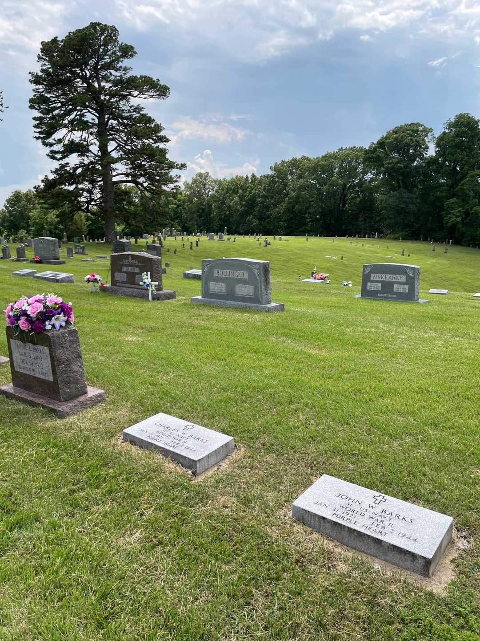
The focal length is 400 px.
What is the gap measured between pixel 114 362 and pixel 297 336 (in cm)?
357

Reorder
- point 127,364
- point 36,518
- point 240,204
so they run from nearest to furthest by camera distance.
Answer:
1. point 36,518
2. point 127,364
3. point 240,204

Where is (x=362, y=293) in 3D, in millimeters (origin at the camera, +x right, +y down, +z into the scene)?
(4452, -997, 14461)

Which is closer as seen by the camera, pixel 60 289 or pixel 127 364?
pixel 127 364

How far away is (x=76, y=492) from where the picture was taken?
3.23 m

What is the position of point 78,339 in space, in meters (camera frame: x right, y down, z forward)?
(-1.99, 0.24, 4.87)

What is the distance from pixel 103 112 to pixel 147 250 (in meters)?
14.5

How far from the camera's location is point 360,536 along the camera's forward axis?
2672mm

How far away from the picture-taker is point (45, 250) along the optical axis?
22562 millimetres

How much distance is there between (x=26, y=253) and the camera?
2789 cm

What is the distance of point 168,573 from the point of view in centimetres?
250

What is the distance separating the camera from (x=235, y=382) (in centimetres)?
552

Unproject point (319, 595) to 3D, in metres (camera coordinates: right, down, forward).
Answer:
(0.47, 1.63, 2.35)

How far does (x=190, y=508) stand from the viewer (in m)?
3.07

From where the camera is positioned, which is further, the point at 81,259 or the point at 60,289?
the point at 81,259

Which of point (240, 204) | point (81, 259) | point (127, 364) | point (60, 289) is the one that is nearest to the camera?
point (127, 364)

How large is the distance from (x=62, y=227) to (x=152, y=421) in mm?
40699

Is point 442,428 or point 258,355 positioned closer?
point 442,428

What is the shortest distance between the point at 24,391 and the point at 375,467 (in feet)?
13.9

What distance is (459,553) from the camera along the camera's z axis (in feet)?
8.80

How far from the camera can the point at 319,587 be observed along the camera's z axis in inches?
94.7

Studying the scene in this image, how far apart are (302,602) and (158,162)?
33.0m

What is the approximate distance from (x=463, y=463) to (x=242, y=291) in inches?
317
